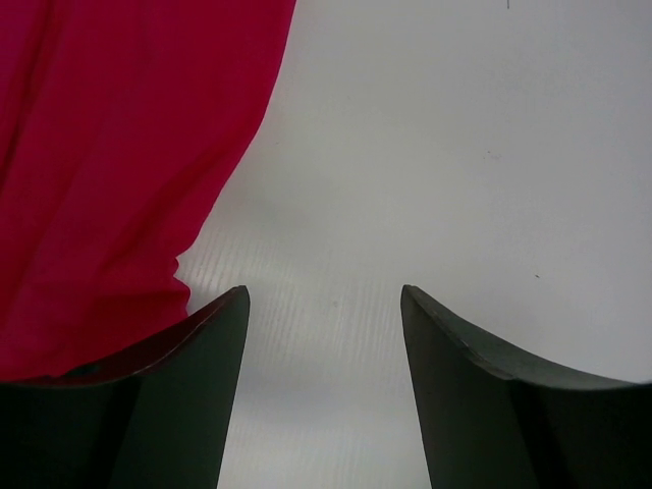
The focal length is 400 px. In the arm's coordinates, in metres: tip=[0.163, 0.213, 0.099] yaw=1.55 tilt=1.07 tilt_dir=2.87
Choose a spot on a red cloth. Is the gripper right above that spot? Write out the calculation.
Red cloth: at (134, 99)
Going straight down, the gripper lands at: (263, 299)
Offset right in the image ≈ -0.072 m
Offset up in the image ≈ 0.102 m
Image right, in the arm's axes = (cos(yaw), sin(yaw)) = (cos(1.55), sin(1.55)) = (0.021, 1.000)
Image up, in the arm's axes = (-sin(yaw), cos(yaw)) = (-1.000, 0.021)
Move = offset right * image right + offset up * image up = -0.072 * (0.021, 1.000) + 0.102 * (-1.000, 0.021) = (-0.104, -0.070) m
New position = tip + move = (0.163, 0.213) + (-0.104, -0.070) = (0.059, 0.143) m
Length of the move = sqrt((-0.104)^2 + (-0.070)^2) = 0.125 m
Lined up (within 0.02 m)? 0.125 >= 0.02, so no
